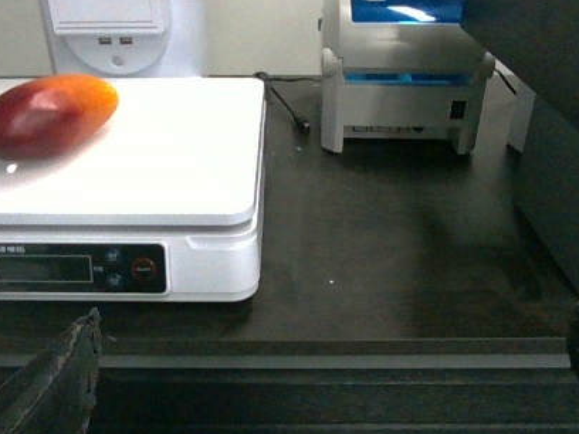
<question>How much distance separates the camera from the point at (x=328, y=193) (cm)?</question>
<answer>approximately 58.9 centimetres</answer>
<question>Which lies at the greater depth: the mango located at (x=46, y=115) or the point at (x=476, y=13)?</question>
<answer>the point at (x=476, y=13)</answer>
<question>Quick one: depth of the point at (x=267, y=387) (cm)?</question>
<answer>approximately 42.4 centimetres</answer>
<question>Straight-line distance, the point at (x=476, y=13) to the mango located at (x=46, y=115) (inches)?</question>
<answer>approximately 15.6 inches</answer>
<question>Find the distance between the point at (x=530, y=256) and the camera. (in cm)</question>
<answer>approximately 49.5 centimetres</answer>
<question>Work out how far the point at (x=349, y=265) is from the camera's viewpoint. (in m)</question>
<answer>approximately 0.482 metres</answer>
